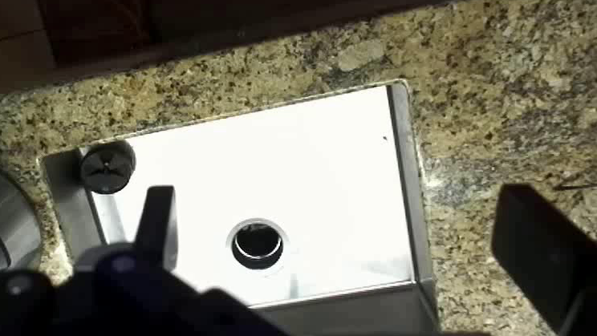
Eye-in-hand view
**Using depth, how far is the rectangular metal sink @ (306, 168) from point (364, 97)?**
The vector from the rectangular metal sink @ (306, 168) to point (364, 97) has a length of 0.151 m.

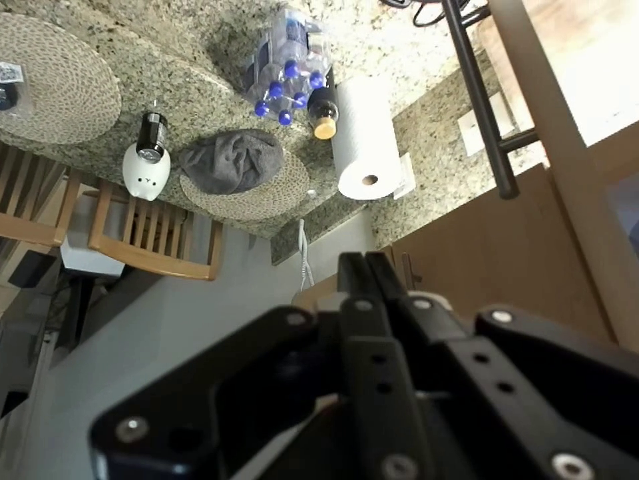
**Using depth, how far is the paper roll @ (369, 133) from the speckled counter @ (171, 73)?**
The vector from the paper roll @ (369, 133) to the speckled counter @ (171, 73) has a length of 0.474 m.

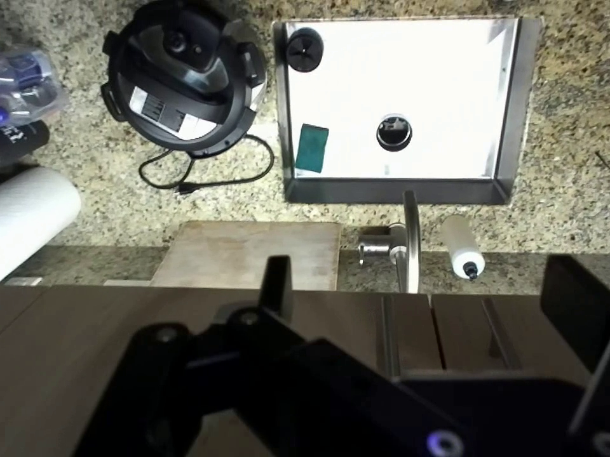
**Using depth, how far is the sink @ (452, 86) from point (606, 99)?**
The vector from the sink @ (452, 86) to point (606, 99) has a length of 0.324 m.

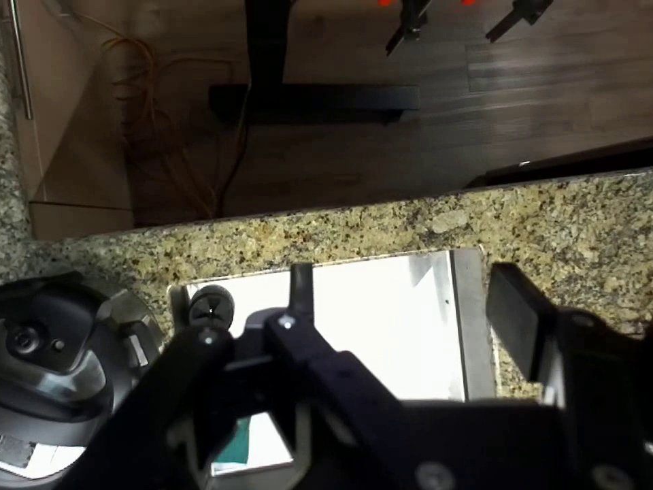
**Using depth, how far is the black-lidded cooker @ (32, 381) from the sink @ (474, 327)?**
The vector from the black-lidded cooker @ (32, 381) to the sink @ (474, 327) has a length of 0.699 m.

